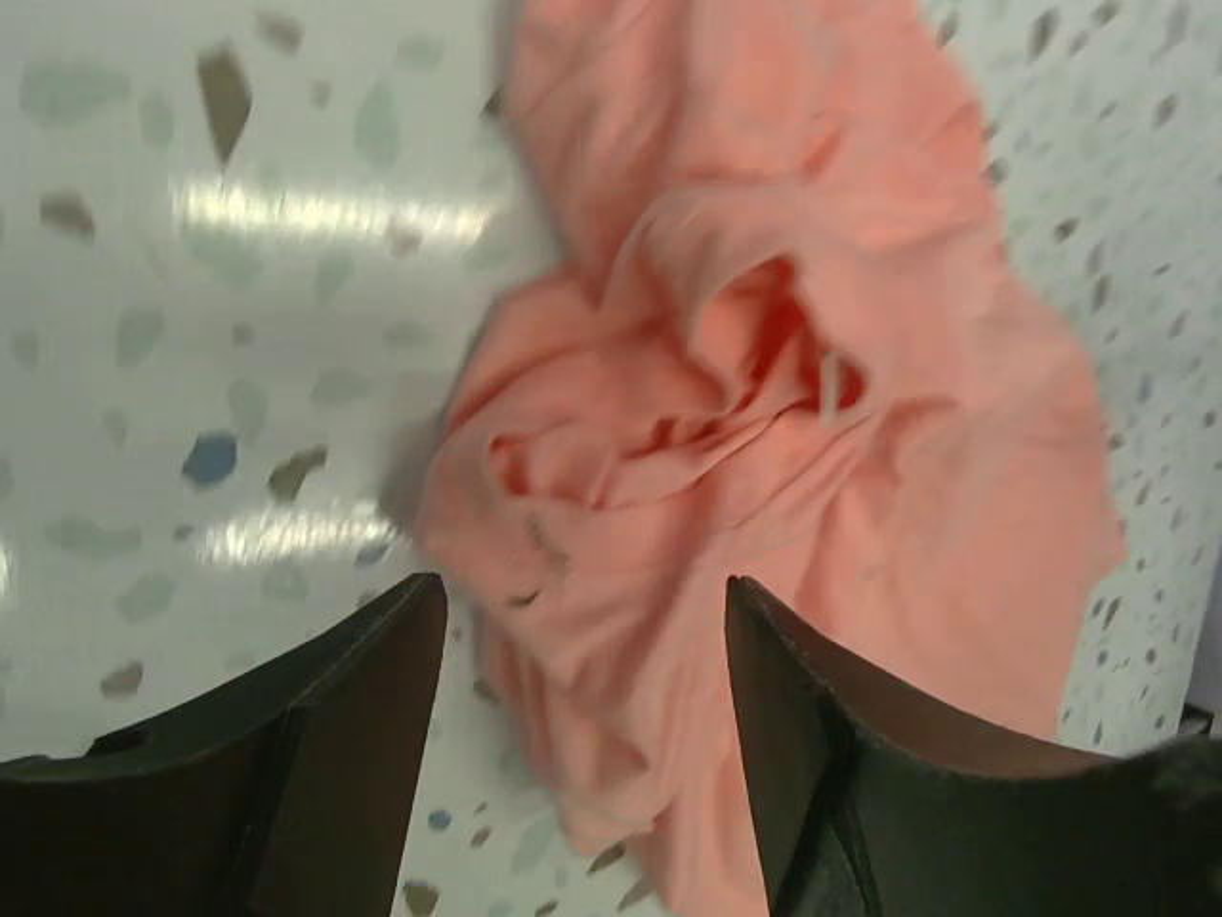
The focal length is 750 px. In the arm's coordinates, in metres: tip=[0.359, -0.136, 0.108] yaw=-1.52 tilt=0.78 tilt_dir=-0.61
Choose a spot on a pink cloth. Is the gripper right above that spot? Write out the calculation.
Pink cloth: pixel (787, 377)
Going straight down, the gripper lands at: (444, 489)
Gap right in the image ≈ 0.102 m
Gap up in the image ≈ 0.029 m
Image right, in the arm's axes = (cos(yaw), sin(yaw)) = (cos(-1.52), sin(-1.52)) = (0.051, -0.999)
Image up, in the arm's axes = (-sin(yaw), cos(yaw)) = (0.999, 0.051)
Move = gap right × image right + gap up × image up = 0.102 × (0.051, -0.999) + 0.029 × (0.999, 0.051) = (0.034, -0.100) m
Goal = tip + move = (0.359, -0.136) + (0.034, -0.100) = (0.393, -0.236) m
Length of the move = √(0.034² + (-0.100)²) = 0.106 m
Lined up (within 0.02 m)? 0.106 ≥ 0.02, so no
